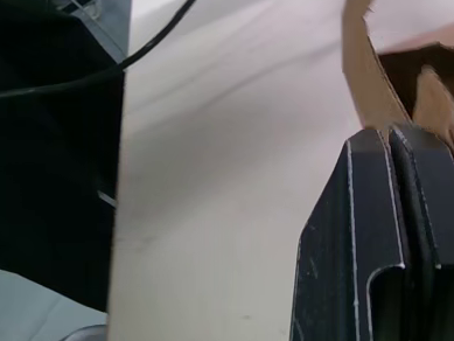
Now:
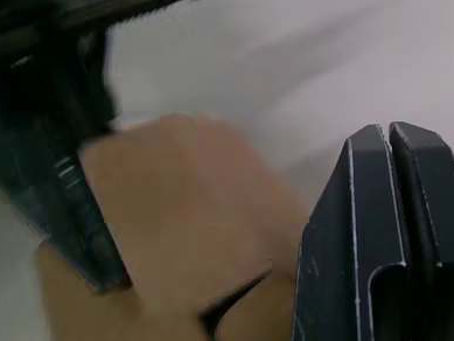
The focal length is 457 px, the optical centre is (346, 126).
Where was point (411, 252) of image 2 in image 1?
on the gripper
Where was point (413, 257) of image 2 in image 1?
on the gripper
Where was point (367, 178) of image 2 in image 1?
on the gripper
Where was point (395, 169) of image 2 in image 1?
on the gripper
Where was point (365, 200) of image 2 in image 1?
on the gripper
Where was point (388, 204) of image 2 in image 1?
on the gripper
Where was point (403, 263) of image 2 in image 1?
on the gripper
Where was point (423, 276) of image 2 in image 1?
on the gripper
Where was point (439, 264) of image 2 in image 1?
on the gripper
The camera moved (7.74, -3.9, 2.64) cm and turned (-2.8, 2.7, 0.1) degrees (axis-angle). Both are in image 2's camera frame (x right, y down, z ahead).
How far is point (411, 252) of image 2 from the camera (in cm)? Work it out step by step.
In image 1: it moves with the camera, so can't triangulate
Depth ~ 6.4 cm
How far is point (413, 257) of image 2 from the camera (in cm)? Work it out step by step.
In image 1: it moves with the camera, so can't triangulate
Depth ~ 6.3 cm
